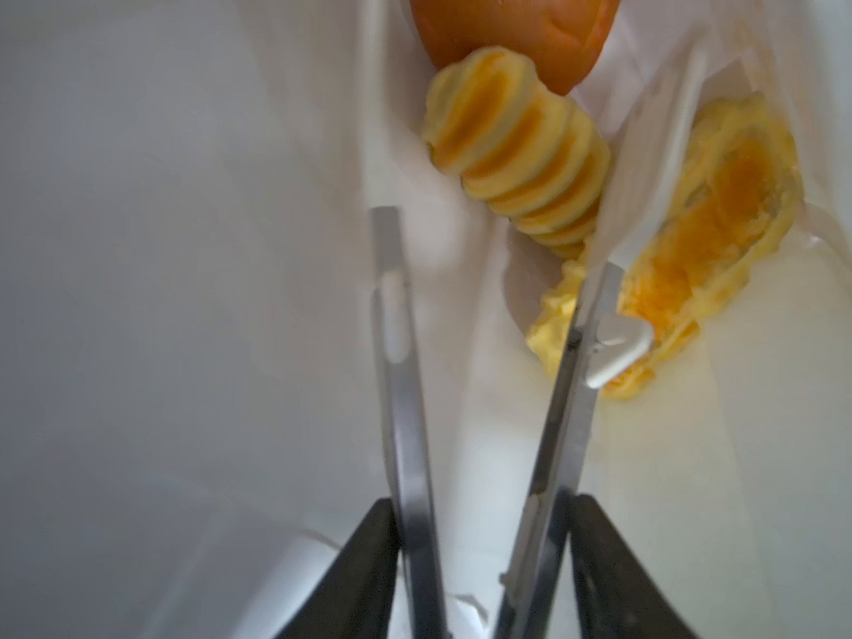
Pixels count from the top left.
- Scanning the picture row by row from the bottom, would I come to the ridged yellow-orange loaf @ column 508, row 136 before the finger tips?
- No
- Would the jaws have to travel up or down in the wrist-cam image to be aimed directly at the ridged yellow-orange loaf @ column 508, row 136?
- Up
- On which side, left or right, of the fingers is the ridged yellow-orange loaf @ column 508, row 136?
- Right
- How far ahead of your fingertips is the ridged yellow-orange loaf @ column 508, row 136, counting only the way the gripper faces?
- 10cm
